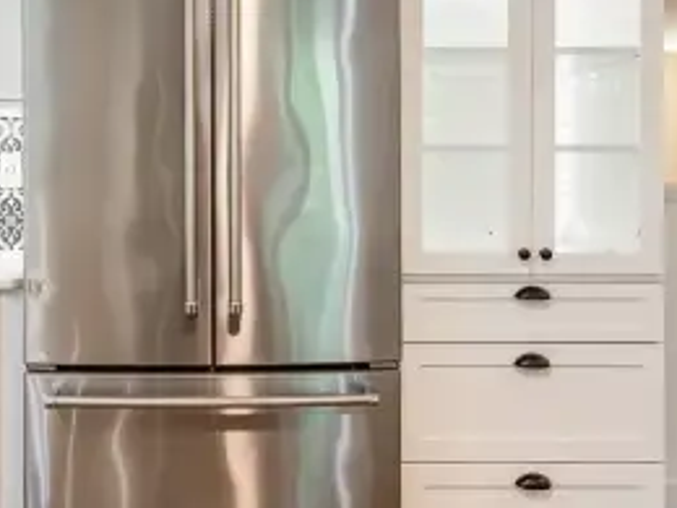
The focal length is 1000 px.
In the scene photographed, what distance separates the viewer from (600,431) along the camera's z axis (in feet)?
8.98

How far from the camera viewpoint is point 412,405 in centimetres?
266

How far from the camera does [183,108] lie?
7.73 ft

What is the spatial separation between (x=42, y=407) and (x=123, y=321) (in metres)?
0.29

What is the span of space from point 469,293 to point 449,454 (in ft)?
1.38

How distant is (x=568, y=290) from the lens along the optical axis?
270 cm

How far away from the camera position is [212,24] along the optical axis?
2.35 metres

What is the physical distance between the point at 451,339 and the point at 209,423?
0.67m

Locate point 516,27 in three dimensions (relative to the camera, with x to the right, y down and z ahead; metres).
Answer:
(0.46, -0.59, 2.60)

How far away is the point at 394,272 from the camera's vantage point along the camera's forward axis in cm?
250

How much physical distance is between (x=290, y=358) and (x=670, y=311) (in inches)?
64.5

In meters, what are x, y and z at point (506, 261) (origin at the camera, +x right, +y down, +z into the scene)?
(0.43, 0.01, 2.66)

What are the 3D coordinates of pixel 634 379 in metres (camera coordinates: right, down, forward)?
(0.75, 0.31, 2.74)

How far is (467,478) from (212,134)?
1.12 meters

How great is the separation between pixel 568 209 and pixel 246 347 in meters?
0.94

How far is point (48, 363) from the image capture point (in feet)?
7.89

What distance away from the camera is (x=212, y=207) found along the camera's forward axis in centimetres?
239

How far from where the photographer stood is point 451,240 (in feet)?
8.71
